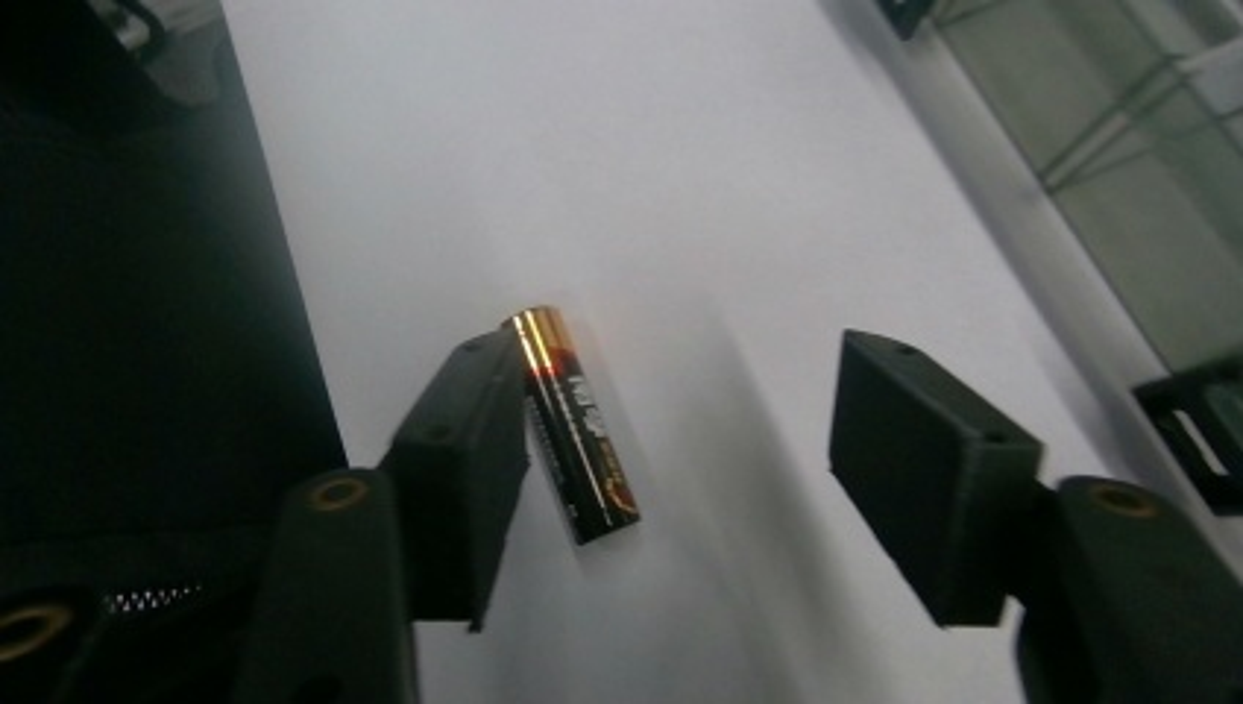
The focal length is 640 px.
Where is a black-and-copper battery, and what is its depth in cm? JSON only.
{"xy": [581, 456], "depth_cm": 12.6}
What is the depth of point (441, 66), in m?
0.168
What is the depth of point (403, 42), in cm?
17.1
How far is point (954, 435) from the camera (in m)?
0.068
